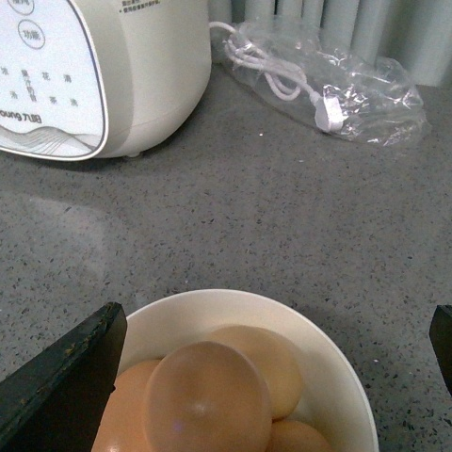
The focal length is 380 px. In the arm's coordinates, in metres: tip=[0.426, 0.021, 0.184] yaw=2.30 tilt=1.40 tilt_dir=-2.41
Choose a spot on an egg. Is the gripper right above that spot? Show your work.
Egg: at (206, 404)
Where the gripper would land: (266, 370)
Offset right in the image ≈ -0.018 m
Offset up in the image ≈ -0.012 m
Image right, in the arm's axes = (cos(yaw), sin(yaw)) = (cos(2.30), sin(2.30)) = (-0.666, 0.746)
Image up, in the arm's axes = (-sin(yaw), cos(yaw)) = (-0.746, -0.666)
Move = offset right · image right + offset up · image up = -0.018 · (-0.666, 0.746) + (-0.012) · (-0.746, -0.666) = (0.021, -0.005) m
Goal = tip + move = (0.426, 0.021) + (0.021, -0.005) = (0.447, 0.016) m
Length of the move = √(0.021² + (-0.005)²) = 0.022 m
Lined up (within 0.02 m)? 0.022 ≥ 0.02, so no
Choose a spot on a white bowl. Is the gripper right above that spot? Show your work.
White bowl: at (333, 404)
Where the gripper would land: (266, 370)
Offset right in the image ≈ 0.029 m
Offset up in the image ≈ 0.009 m, ignoring height (the point only appears below the landing spot because of the viewpoint)
Image right, in the arm's axes = (cos(yaw), sin(yaw)) = (cos(2.30), sin(2.30)) = (-0.666, 0.746)
Image up, in the arm's axes = (-sin(yaw), cos(yaw)) = (-0.746, -0.666)
Move = offset right · image right + offset up · image up = 0.029 · (-0.666, 0.746) + 0.009 · (-0.746, -0.666) = (-0.026, 0.016) m
Goal = tip + move = (0.426, 0.021) + (-0.026, 0.016) = (0.400, 0.037) m
Length of the move = √((-0.026)² + 0.016²) = 0.031 m
Lined up (within 0.02 m)? 0.031 ≥ 0.02, so no
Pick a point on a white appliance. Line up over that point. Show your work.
White appliance: at (47, 79)
Where the gripper would land: (266, 370)
Offset right in the image ≈ -0.138 m
Offset up in the image ≈ 0.189 m
Image right, in the arm's axes = (cos(yaw), sin(yaw)) = (cos(2.30), sin(2.30)) = (-0.666, 0.746)
Image up, in the arm's axes = (-sin(yaw), cos(yaw)) = (-0.746, -0.666)
Move = offset right · image right + offset up · image up = -0.138 · (-0.666, 0.746) + 0.189 · (-0.746, -0.666) = (-0.049, -0.229) m
Goal = tip + move = (0.426, 0.021) + (-0.049, -0.229) = (0.377, -0.208) m
Length of the move = √((-0.049)² + (-0.229)²) = 0.234 m
Lined up to begin with (within 0.02 m)? 0.234 ≥ 0.02, so no
